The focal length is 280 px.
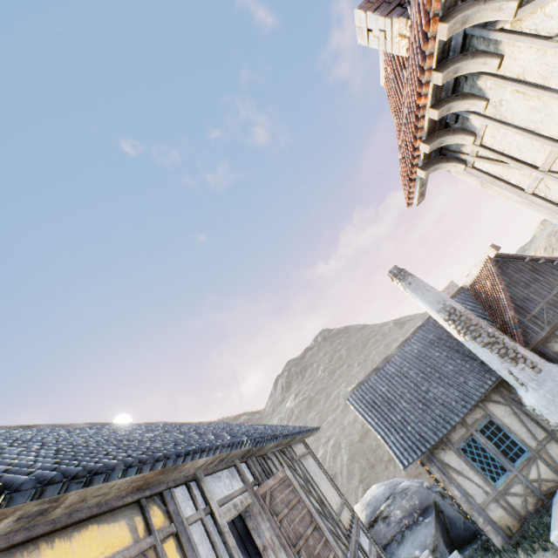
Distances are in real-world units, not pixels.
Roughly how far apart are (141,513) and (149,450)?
2.08ft

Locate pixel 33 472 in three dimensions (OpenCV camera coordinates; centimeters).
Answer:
(-174, 138, 198)

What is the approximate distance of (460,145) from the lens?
14.0ft

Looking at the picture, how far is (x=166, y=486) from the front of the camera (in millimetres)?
3525

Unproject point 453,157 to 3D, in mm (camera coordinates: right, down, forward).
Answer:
(2815, -1958, 4492)

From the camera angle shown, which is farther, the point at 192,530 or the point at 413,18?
the point at 413,18

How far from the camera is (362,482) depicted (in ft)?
117

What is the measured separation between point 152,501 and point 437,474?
382 inches

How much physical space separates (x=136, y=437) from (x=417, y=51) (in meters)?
6.90

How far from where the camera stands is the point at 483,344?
933cm

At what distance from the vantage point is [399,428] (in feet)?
33.3

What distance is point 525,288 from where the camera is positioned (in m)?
10.0

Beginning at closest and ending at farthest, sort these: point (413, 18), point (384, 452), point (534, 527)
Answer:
point (413, 18) < point (534, 527) < point (384, 452)

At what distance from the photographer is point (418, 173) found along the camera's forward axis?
15.5 ft

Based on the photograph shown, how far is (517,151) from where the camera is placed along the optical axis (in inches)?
144

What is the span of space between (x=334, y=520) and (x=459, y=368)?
6906 millimetres

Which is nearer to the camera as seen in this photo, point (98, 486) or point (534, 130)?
point (98, 486)

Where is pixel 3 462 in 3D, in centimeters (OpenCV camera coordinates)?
(-227, 151, 230)

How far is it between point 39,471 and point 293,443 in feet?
28.5

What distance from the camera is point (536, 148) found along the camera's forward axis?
11.3 feet

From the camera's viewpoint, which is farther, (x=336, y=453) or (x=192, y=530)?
(x=336, y=453)

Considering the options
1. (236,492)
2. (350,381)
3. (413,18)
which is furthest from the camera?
(350,381)

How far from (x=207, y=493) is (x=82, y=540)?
1968 mm
